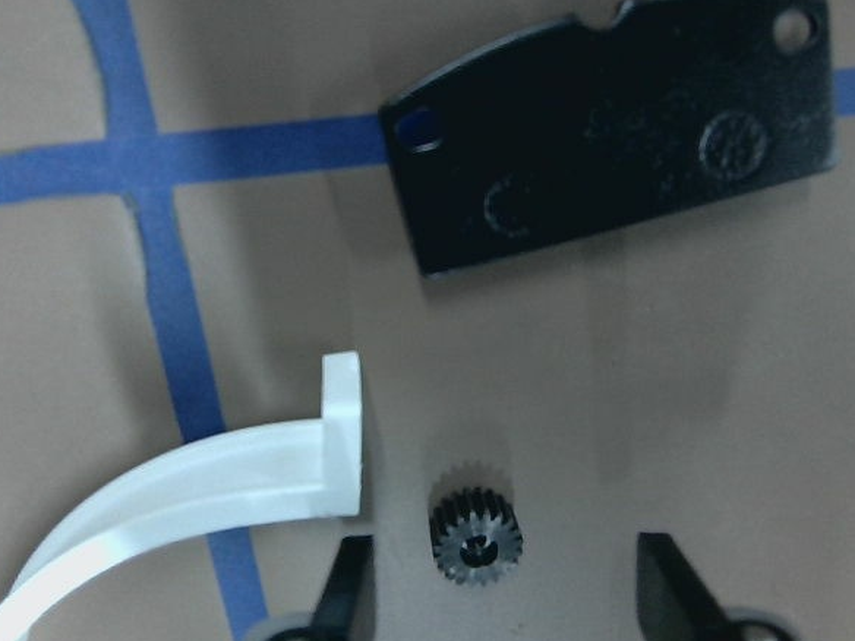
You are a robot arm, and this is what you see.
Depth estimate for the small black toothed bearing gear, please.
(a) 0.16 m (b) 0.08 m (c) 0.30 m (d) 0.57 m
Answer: a
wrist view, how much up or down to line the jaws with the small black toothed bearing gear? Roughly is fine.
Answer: 0.01 m up
